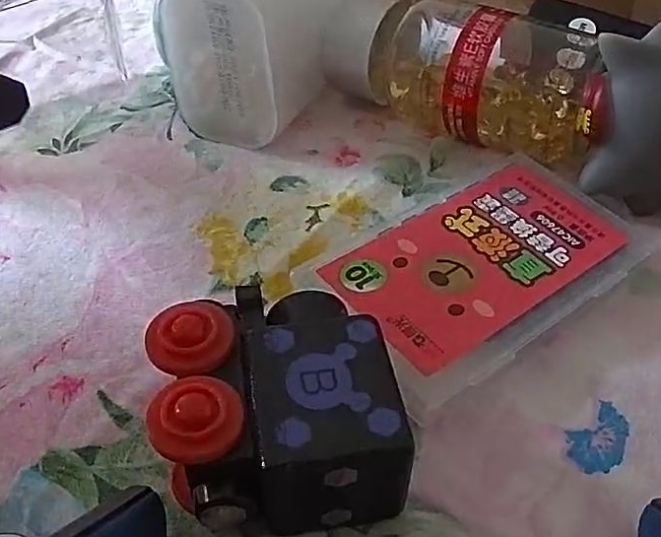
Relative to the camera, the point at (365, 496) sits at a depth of 5 inches.
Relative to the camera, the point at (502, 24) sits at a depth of 8 inches.
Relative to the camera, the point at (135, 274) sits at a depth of 8 inches.
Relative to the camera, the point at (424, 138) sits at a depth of 10 inches.
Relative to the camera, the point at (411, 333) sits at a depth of 7 inches.
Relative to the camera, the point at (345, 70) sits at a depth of 10 inches.
